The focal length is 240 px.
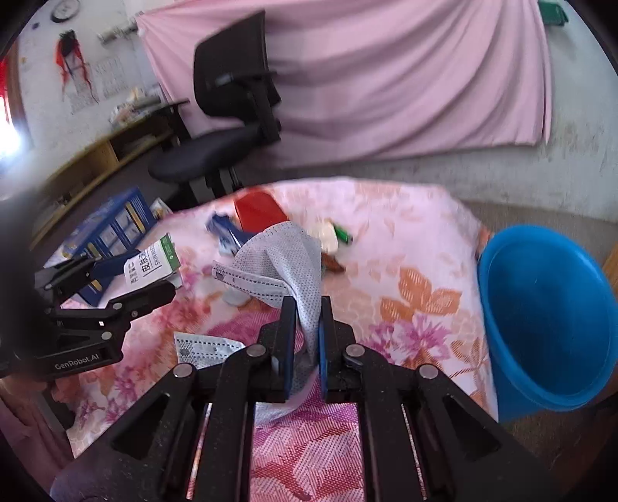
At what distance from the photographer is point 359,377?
66 mm

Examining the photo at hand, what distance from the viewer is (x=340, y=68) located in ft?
2.456

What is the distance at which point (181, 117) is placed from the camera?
0.916 m

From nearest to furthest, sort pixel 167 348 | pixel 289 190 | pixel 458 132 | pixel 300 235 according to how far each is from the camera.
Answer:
1. pixel 300 235
2. pixel 167 348
3. pixel 289 190
4. pixel 458 132

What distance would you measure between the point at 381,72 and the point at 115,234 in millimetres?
993

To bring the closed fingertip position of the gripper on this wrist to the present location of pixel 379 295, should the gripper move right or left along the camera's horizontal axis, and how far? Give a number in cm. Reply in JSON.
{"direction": "right", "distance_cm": 5.8}

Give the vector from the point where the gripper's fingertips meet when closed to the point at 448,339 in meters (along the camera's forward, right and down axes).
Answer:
(0.004, 0.098, 0.028)

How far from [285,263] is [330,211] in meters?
0.194

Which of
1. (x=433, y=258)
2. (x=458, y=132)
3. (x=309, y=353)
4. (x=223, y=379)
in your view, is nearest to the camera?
(x=223, y=379)

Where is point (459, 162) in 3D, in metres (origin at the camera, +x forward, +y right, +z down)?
(0.902, 0.736, -0.394)

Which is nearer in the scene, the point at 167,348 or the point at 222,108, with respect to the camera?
the point at 167,348

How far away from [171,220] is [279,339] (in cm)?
36.4

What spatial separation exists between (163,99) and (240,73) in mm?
799

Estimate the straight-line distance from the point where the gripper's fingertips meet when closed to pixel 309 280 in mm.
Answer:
30

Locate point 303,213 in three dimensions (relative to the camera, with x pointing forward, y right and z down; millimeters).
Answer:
(303, -2, -41)

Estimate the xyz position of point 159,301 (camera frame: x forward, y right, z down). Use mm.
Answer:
(146, -106, 40)

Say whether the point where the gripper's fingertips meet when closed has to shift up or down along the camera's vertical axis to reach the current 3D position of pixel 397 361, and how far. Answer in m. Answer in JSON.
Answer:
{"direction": "down", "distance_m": 0.038}

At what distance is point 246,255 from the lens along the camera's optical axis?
0.135 m

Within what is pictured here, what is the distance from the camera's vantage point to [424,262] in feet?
0.644

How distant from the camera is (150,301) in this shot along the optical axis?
13.5 centimetres

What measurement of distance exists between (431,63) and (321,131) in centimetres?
58.3

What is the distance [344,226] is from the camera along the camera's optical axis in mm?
271

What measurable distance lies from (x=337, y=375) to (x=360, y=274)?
0.474 feet

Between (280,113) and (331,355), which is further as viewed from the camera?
(280,113)

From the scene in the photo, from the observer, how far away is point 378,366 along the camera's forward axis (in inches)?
2.57

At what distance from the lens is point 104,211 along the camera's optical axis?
274 mm
